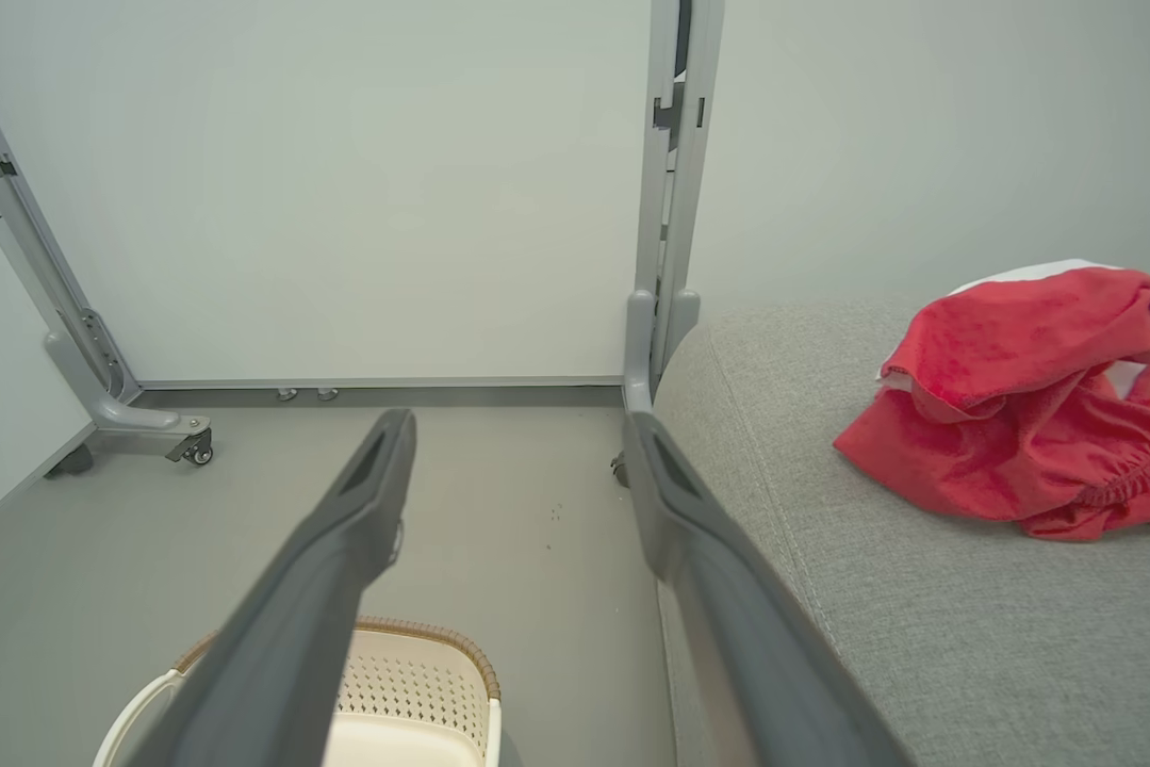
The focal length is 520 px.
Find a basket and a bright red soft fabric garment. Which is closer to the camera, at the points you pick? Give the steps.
Basket: at (416, 710), depth: about 51.2 cm
Bright red soft fabric garment: at (1013, 429), depth: about 25.1 cm
Comparison: 25.1 < 51.2
Closer to the camera: bright red soft fabric garment
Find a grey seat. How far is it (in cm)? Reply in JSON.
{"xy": [1003, 632], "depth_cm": 22.4}
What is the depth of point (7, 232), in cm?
74.0
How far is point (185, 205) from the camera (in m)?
0.798
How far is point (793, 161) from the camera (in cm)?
67.8
